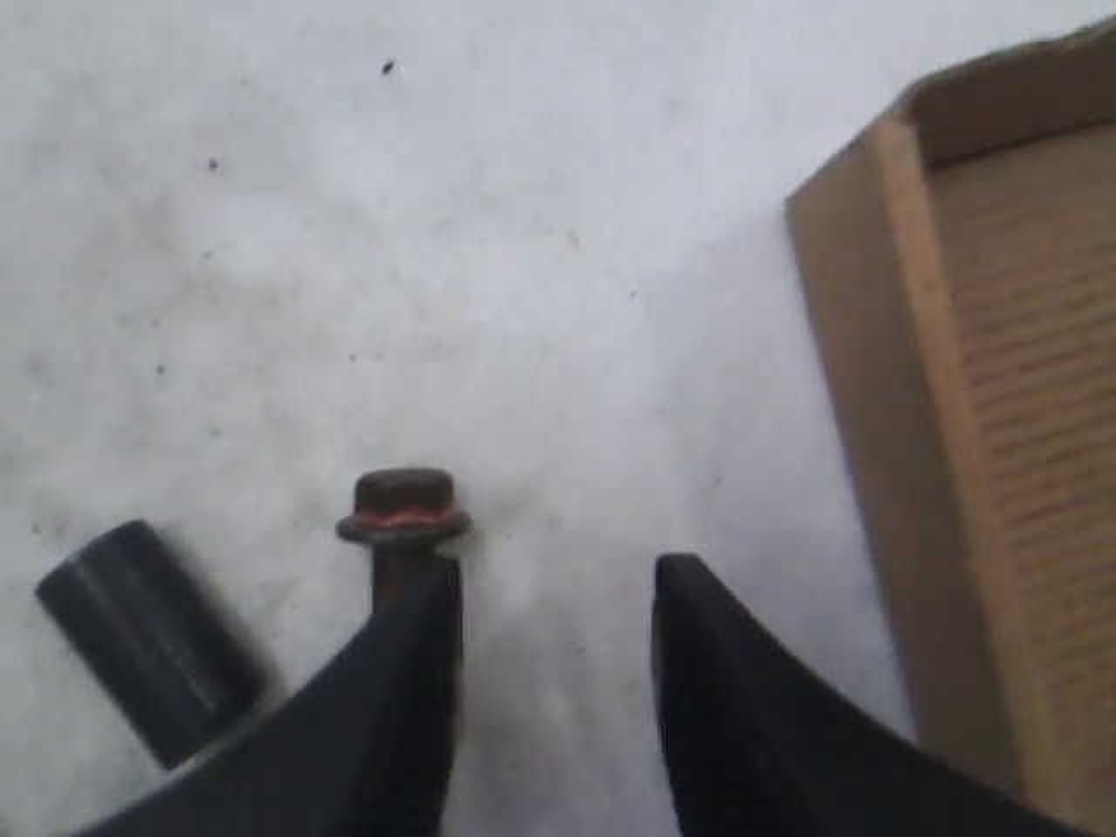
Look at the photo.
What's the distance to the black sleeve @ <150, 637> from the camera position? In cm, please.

about 12.7 centimetres

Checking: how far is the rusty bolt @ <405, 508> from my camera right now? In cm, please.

about 13.0 centimetres

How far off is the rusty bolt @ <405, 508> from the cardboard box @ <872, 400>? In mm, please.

about 73 millimetres

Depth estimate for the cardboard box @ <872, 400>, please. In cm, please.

about 13.1 centimetres

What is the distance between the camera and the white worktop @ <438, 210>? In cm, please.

about 14.7 centimetres

